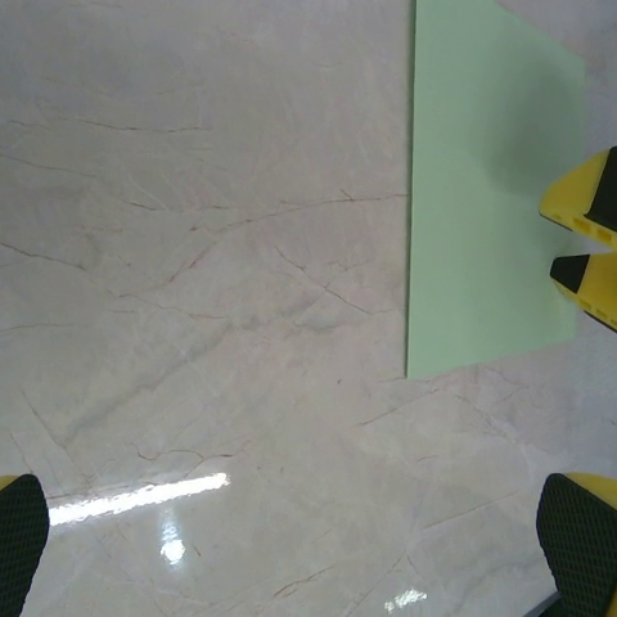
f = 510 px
In the end effector's own frame, reaching the green paper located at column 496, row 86 takes a move of 12 cm to the right, 6 cm up and 24 cm forward.
